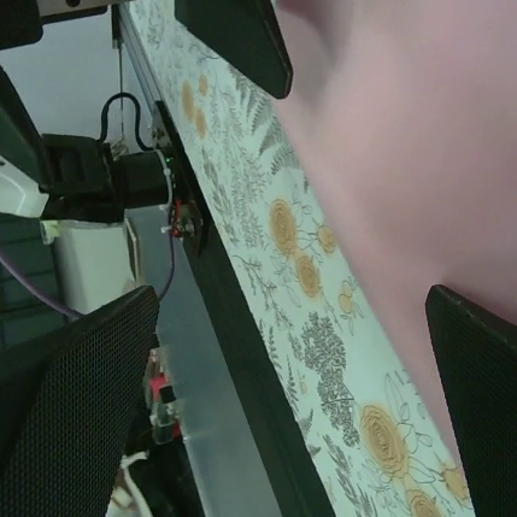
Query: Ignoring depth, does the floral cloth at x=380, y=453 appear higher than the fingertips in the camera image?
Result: no
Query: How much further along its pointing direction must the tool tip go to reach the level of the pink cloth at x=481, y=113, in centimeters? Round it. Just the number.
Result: 4
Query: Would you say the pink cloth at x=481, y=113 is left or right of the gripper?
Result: right
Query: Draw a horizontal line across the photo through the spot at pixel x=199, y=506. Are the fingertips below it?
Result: no
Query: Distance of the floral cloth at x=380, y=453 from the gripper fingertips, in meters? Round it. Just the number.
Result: 0.16
